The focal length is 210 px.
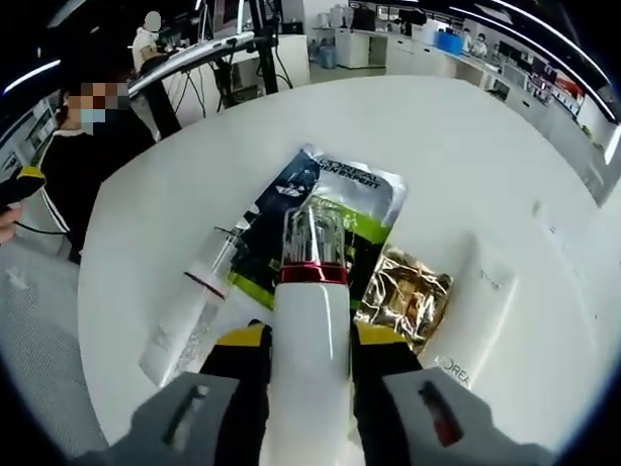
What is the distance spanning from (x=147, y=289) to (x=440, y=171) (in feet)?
1.05

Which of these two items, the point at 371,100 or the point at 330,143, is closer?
the point at 330,143

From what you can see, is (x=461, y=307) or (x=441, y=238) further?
(x=441, y=238)

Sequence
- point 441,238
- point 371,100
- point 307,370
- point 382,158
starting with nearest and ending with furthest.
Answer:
point 307,370
point 441,238
point 382,158
point 371,100

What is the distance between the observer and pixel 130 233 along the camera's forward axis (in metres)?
0.18

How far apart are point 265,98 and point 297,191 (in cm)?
26.6

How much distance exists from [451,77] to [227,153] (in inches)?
102.11

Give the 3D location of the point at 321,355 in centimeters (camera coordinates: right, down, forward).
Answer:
(0.5, 5.3, 8.1)

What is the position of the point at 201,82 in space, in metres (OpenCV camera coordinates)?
(-0.807, -1.112, 1.127)

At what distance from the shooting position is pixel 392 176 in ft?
0.63

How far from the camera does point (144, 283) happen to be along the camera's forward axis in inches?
5.80

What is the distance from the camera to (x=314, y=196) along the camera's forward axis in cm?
18.0

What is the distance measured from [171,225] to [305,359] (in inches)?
7.10

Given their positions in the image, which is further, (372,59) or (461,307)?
(372,59)

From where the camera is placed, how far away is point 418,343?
0.11 metres

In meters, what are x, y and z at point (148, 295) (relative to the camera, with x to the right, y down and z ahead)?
(-0.142, 0.056, 0.141)

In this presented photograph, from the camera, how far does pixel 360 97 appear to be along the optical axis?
1.012 ft

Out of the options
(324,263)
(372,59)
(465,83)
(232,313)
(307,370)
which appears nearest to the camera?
(307,370)

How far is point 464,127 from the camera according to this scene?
25.9cm

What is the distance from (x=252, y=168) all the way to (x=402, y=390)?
8.78 inches

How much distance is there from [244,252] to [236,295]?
0.105 feet

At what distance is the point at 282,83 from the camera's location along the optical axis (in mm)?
1449

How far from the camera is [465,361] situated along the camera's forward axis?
81mm
